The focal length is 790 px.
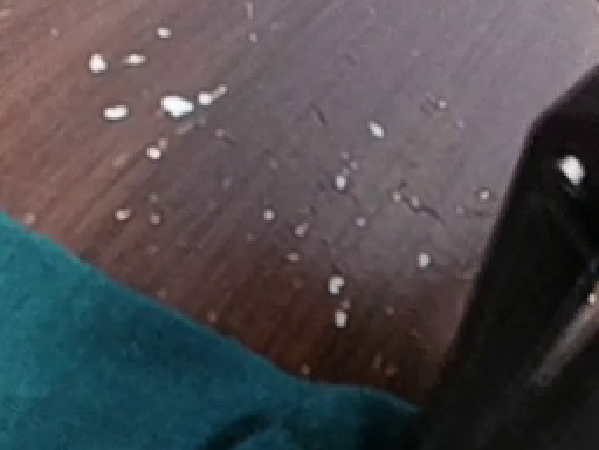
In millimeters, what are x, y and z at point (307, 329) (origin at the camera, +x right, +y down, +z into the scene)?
(1, 16, 122)

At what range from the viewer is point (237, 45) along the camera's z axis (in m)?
0.143

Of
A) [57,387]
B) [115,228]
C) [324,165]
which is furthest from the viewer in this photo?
[324,165]

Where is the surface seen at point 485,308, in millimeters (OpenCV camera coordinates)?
(26, 12, 109)

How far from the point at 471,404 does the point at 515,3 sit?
0.141 m

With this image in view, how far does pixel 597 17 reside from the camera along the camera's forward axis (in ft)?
0.789

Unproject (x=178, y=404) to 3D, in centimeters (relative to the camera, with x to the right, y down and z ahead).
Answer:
(-1.6, 2.2, 9.8)

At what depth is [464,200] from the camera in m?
0.158

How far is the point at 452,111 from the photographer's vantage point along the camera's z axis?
0.170 metres

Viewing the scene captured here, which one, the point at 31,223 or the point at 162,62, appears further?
the point at 162,62

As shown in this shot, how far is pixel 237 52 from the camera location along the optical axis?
0.142 metres

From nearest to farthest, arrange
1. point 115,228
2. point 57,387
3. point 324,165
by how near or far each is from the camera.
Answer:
point 57,387, point 115,228, point 324,165

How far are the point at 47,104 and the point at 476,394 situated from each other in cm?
7.6

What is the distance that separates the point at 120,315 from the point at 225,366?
0.62 inches

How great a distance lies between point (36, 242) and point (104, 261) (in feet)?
0.044

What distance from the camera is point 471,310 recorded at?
111mm

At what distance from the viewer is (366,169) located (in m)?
0.146

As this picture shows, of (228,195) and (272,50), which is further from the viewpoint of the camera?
(272,50)

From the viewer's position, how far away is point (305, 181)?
137mm

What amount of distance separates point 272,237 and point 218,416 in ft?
0.118

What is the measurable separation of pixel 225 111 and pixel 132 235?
31 mm

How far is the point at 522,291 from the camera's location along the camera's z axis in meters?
0.110

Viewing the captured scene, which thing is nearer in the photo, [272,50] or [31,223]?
[31,223]
